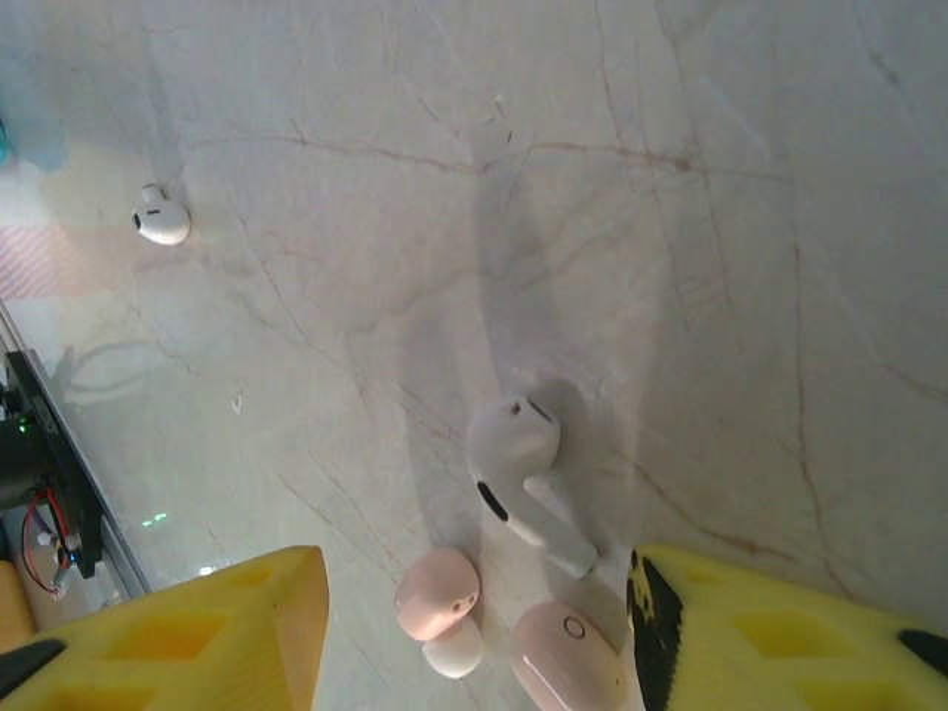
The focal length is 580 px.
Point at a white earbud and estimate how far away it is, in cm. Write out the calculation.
Pixel: (163, 221)
Edges: (145, 236), (173, 203)
Size in pixels = sqrt((173 - 145)^2 + (236 - 203)^2) = 43 px
Physical size ≈ 1.4 cm
Depth = focal length * physical size / size in pixels = 580 * 1.4 / 43 = 18.9 cm
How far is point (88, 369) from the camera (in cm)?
32.1
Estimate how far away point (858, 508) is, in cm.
7.1
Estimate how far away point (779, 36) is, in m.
0.069
